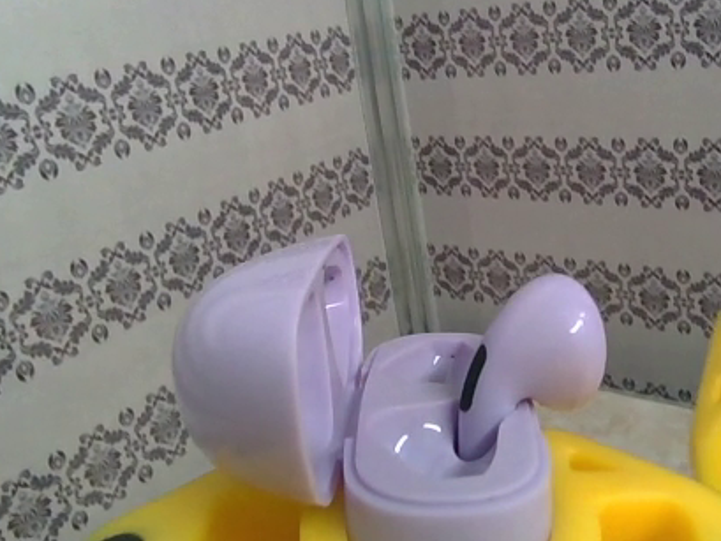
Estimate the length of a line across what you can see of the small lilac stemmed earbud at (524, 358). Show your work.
Actual size ~ 1.7 cm
Edge pixels: (461, 389), (602, 320)
Size in the image = sqrt((602 - 461)**2 + (389 - 320)**2) = 157 px
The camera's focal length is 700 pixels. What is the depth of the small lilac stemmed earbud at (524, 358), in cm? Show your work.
Distance from the camera = focal length * actual size / size in the image = 700 * 1.7 / 157 = 7.6 cm
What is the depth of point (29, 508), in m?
0.502
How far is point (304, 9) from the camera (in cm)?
70.2
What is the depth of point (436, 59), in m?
0.748
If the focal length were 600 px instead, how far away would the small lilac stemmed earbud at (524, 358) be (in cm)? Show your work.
Distance from the camera = focal length * actual size / size in the image = 600 * 1.7 / 157 = 6.5 cm
